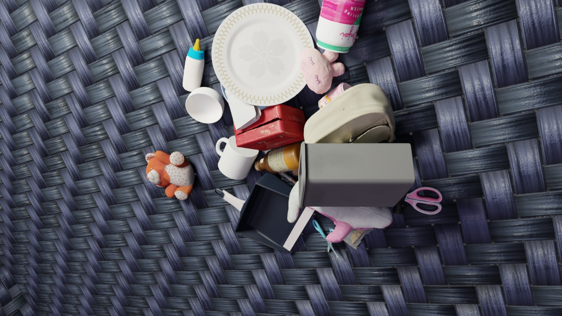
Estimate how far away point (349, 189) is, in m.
1.03
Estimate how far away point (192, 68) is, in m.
1.08
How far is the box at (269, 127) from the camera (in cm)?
102.7
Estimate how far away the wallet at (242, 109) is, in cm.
99.1
